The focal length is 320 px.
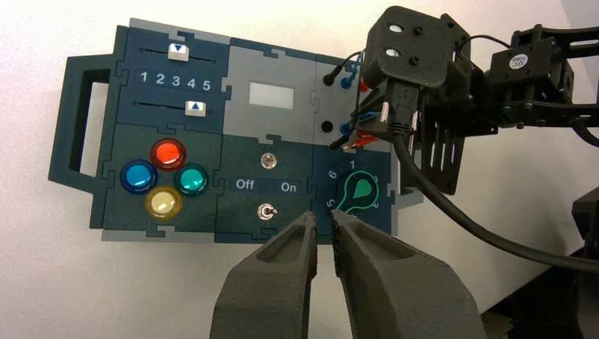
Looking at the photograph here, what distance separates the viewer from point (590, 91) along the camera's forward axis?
0.648m

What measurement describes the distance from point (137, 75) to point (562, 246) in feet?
2.367

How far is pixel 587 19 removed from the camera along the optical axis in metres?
0.643

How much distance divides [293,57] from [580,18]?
2.206 ft

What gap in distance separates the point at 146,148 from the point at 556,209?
2.224 feet

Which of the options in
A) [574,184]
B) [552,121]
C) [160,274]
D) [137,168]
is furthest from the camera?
[574,184]

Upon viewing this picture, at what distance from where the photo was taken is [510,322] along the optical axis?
557mm

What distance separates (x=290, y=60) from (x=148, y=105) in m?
0.158

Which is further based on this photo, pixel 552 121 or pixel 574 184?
pixel 574 184

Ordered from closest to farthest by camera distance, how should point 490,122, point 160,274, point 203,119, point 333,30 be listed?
1. point 490,122
2. point 203,119
3. point 160,274
4. point 333,30

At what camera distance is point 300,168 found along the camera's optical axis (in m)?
0.353

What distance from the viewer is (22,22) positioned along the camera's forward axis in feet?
1.204

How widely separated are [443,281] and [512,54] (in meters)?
0.207

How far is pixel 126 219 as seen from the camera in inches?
11.65

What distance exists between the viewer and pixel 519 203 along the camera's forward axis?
1.824 ft

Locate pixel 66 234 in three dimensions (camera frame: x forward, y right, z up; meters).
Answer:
(0.355, -0.256, -0.071)

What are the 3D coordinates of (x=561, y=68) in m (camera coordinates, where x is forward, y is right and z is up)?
(0.209, 0.172, 0.067)

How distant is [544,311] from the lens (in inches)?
20.14

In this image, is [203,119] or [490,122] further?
[203,119]

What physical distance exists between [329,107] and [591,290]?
0.473m

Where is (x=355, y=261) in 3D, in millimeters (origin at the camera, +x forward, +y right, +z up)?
(100, 17, -29)

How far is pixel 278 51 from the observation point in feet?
1.190

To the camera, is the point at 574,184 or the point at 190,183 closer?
the point at 190,183
